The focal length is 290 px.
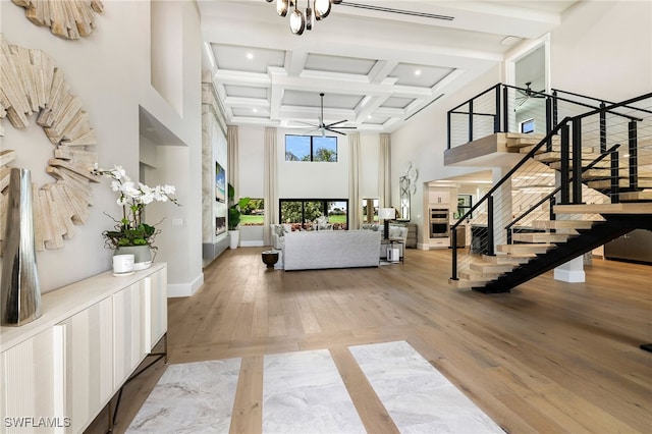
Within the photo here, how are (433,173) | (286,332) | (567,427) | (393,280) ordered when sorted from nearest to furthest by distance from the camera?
(567,427), (286,332), (393,280), (433,173)

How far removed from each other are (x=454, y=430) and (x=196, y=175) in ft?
15.2

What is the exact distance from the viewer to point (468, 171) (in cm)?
761

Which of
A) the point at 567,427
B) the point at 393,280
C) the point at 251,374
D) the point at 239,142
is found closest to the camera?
the point at 567,427

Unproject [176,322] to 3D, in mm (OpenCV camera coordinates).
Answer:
(-1762, 1245, 3389)

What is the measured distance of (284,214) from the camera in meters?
11.7

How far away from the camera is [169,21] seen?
4078 millimetres

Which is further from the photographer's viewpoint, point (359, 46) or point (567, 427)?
point (359, 46)

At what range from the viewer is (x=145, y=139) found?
12.8 feet

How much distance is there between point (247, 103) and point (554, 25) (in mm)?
7761

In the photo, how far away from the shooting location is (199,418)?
180cm

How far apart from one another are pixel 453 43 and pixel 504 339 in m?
6.20

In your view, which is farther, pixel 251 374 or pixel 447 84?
pixel 447 84

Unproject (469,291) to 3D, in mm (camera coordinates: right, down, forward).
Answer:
(2332, 1220, 4676)

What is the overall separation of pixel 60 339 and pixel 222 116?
9.18 m

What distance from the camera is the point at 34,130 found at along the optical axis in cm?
157

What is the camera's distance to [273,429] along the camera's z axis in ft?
5.58

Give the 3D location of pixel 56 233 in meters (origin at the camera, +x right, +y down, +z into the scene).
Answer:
(-1.58, 0.10, 1.68)

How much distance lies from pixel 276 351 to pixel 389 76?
7334 millimetres

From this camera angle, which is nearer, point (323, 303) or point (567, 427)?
point (567, 427)

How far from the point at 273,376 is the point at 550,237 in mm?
3819

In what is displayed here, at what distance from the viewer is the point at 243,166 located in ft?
36.8

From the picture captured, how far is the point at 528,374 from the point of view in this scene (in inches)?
89.5
